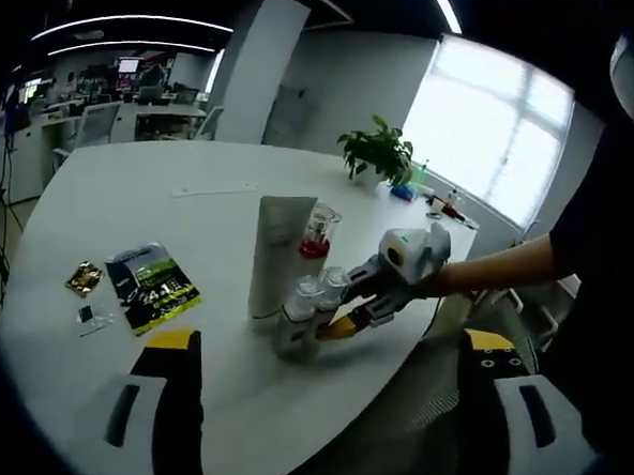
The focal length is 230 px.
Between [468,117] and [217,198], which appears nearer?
[217,198]

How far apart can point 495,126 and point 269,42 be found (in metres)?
2.88

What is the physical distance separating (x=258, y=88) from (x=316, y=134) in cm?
112.7

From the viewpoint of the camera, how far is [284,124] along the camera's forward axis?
3540mm

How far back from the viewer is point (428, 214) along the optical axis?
3.574 ft

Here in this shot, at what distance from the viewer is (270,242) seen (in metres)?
0.20

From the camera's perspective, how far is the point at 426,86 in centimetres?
198.0

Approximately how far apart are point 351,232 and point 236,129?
279.1cm

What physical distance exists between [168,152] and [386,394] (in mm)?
992

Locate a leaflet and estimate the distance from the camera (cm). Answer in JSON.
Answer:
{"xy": [152, 287], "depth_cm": 25.9}

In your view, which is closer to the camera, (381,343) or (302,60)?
(381,343)

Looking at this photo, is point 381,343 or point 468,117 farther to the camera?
point 468,117

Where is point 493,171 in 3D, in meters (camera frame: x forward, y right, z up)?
(1.734, 1.797, 0.671)

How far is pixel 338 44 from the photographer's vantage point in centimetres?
255.8

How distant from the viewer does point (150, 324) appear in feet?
0.71

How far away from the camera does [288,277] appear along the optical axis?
0.818ft

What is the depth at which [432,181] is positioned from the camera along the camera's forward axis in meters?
2.20

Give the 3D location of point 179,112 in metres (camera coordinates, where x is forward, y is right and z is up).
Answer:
(1.790, -1.472, 1.284)
